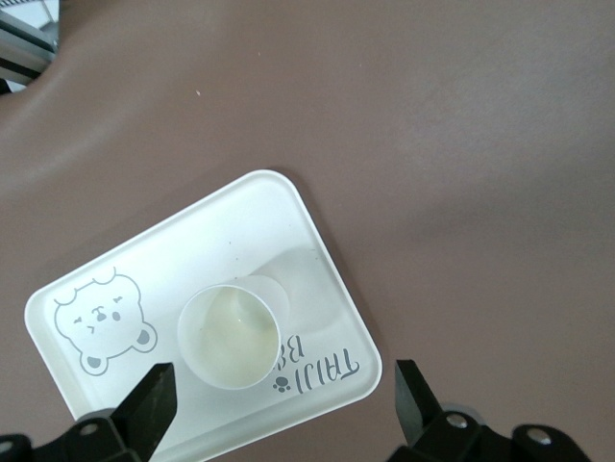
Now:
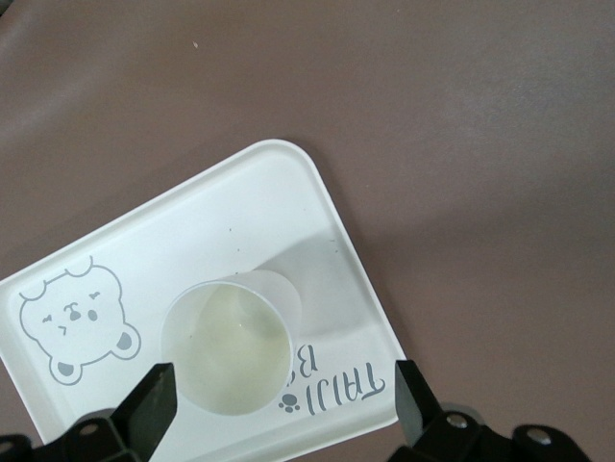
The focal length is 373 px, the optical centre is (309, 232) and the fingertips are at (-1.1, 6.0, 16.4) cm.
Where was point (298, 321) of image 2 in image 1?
[286, 316]
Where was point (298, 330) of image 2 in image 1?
[286, 323]
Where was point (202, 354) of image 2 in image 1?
[210, 344]
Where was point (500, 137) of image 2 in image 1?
[443, 164]
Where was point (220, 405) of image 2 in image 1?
[226, 381]
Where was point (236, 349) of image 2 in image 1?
[237, 339]
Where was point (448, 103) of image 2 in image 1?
[402, 138]
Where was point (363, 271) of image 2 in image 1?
[338, 275]
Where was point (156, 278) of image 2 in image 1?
[169, 284]
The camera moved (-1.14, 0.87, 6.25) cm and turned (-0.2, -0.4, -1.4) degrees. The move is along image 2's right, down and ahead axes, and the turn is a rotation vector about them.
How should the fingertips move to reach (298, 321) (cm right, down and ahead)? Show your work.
Match in image 1: (286, 316)
Lens distortion: small
With the camera's turn undone = (286, 316) rotated by (0.2, 0.4, 1.4) degrees = (287, 314)
Disparity in x = 287 − 298 = -11 px
Pixels from centre = 287 − 309 = -22 px
Depth = (focal length × move right − pixels from centre × move ahead) ÷ disparity = (373 × (-1.14) − (-22) × 6.25) ÷ (-11) = (-425.22 − (-137.5)) ÷ (-11) = -287.72 ÷ (-11) = 26.2 cm
Right of the camera = (x − centre x) × depth ÷ focal length = (298 − 309) × 26.2 ÷ 373 = -0.8 cm
Down from the camera = (y − centre y) × depth ÷ focal length = (321 − 232) × 26.2 ÷ 373 = 6.3 cm
Offset = (right, down, depth) − fingertips = (-0.8, 6.3, 26.2) − (-1.1, 6.0, 16.4) = (0.3, 0.3, 9.8) cm
Between the fingers? no
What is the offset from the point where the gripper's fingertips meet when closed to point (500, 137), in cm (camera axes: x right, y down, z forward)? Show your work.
Match in image 1: (443, 164)
Lens distortion: small
With the camera's turn undone = (443, 164) rotated by (0.2, 0.4, 1.4) degrees = (448, 166)
Disparity in x = 448 − 500 = -52 px
Pixels from centre = 448 − 309 = 139 px
Depth = (focal length × move right − pixels from centre × move ahead) ÷ disparity = (373 × (-1.14) − 139 × 6.25) ÷ (-52) = (-425.22 − 868.75) ÷ (-52) = -1293.97 ÷ (-52) = 24.9 cm
Right of the camera = (x − centre x) × depth ÷ focal length = (500 − 309) × 24.9 ÷ 373 = 12.8 cm
Down from the camera = (y − centre y) × depth ÷ focal length = (137 − 232) × 24.9 ÷ 373 = -6.3 cm
Offset = (right, down, depth) − fingertips = (12.8, -6.3, 24.9) − (-1.1, 6.0, 16.4) = (13.9, -12.3, 8.5) cm
Between the fingers? no
